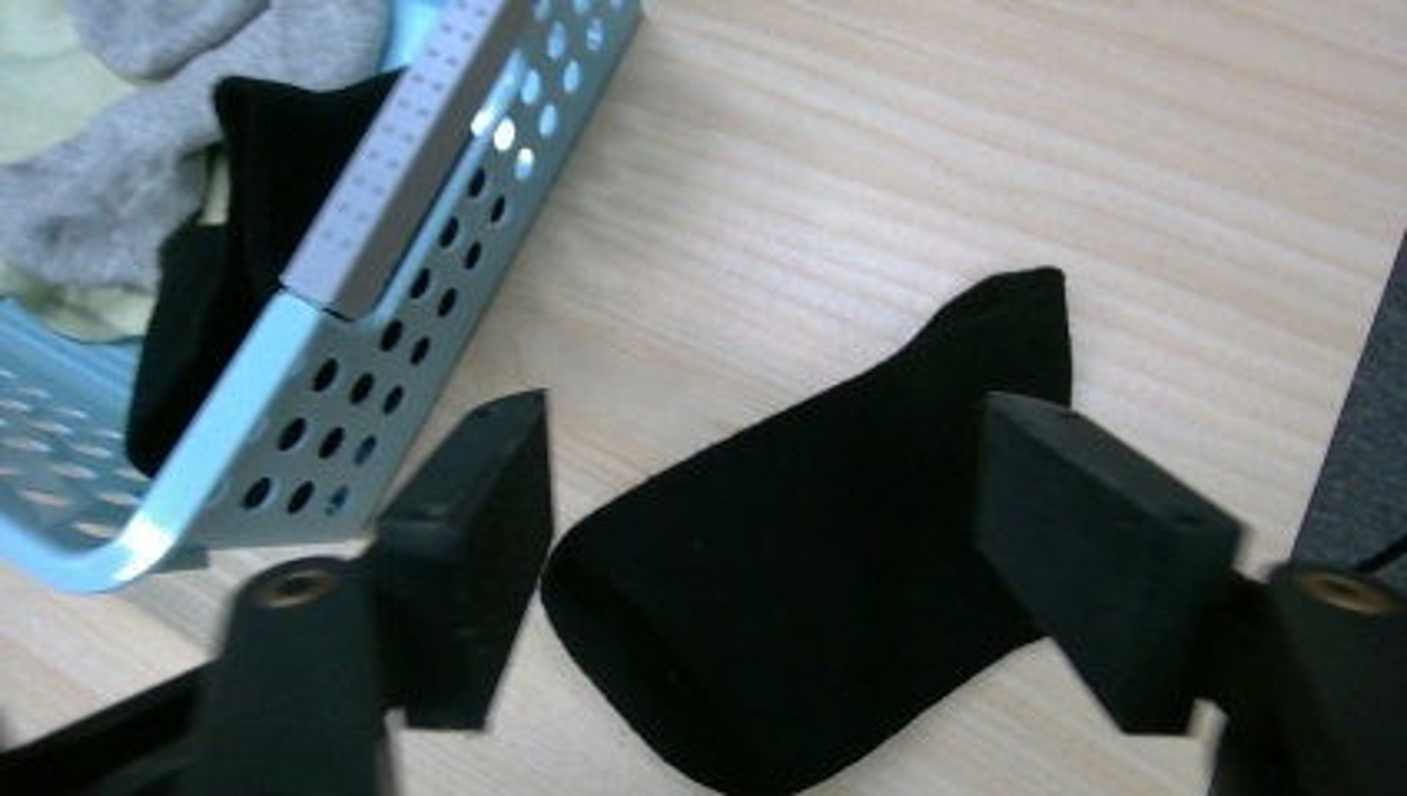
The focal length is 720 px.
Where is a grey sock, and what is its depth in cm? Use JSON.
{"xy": [104, 190], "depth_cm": 21.2}
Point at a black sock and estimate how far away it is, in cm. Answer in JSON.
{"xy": [778, 601], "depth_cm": 18.5}
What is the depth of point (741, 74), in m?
0.227
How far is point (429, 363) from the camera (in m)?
0.201
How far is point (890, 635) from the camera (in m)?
0.182
